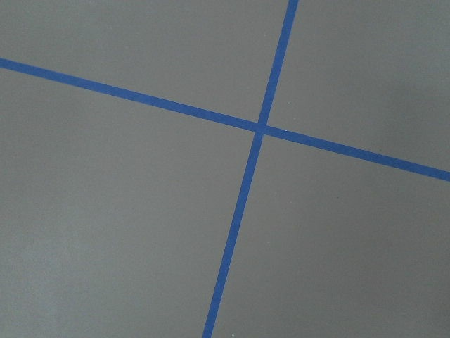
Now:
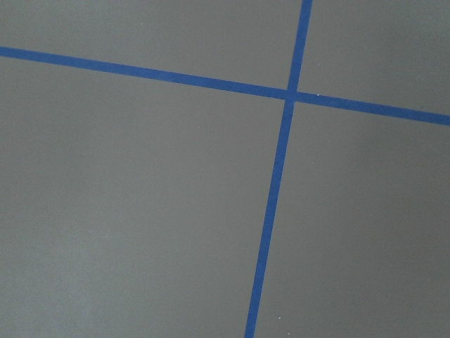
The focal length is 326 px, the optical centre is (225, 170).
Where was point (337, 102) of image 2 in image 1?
[302, 138]
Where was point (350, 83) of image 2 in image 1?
[315, 122]
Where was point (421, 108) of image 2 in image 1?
[378, 150]
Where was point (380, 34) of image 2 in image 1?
[346, 80]
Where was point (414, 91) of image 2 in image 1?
[373, 134]
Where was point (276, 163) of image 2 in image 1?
[242, 189]
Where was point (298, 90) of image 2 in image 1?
[267, 124]
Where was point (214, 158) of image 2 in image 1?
[185, 179]
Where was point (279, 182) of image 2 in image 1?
[243, 207]
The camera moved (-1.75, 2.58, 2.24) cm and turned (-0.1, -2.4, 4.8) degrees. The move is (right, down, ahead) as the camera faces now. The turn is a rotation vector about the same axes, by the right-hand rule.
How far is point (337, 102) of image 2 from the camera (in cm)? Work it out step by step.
Match in image 1: (302, 138)
Lens distortion: small
With the camera's turn undone = (302, 138) rotated by (0.1, 2.4, -4.8) degrees = (314, 130)
Parallax in y = 130 - 102 = 28 px
Pixels from centre = 130 - 170 = -40 px
Depth = (focal length * move down - pixels from centre * move ahead) / parallax = (326 * 2.58 - (-40) * 2.24) / 28 = (841.08 - (-89.6)) / 28 = 930.68 / 28 = 33.2 cm
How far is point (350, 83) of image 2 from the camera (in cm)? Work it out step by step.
Match in image 1: (315, 122)
Lens distortion: small
With the camera's turn undone = (315, 122) rotated by (0.1, 2.4, -4.8) degrees = (325, 113)
Parallax in y = 113 - 83 = 30 px
Pixels from centre = 113 - 170 = -57 px
Depth = (focal length * move down - pixels from centre * move ahead) / parallax = (326 * 2.58 - (-57) * 2.24) / 30 = (841.08 - (-127.68)) / 30 = 968.76 / 30 = 32.3 cm
